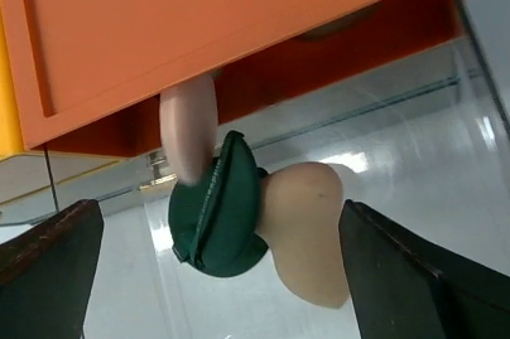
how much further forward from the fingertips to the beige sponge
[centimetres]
1.0
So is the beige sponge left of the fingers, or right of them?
right
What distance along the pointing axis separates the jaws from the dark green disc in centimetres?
2.2
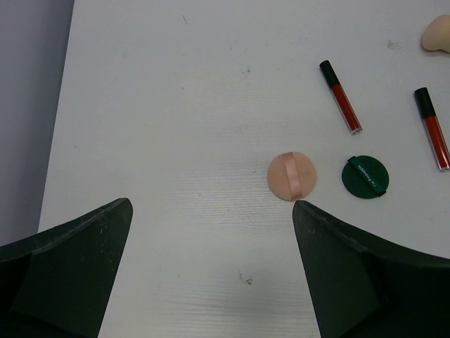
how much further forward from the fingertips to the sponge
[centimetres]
25.4
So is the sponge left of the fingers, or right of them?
right
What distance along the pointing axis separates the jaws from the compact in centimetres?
12.4
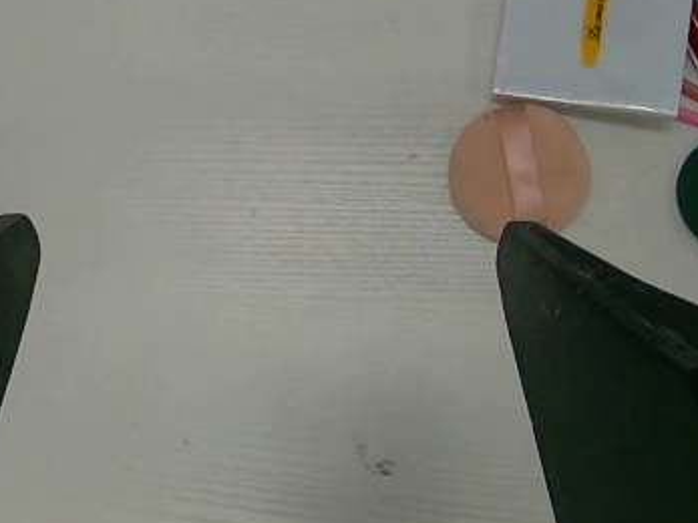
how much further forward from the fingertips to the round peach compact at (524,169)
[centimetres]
11.8
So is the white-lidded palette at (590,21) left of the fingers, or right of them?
right
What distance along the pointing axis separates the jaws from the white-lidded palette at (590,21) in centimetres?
16.9
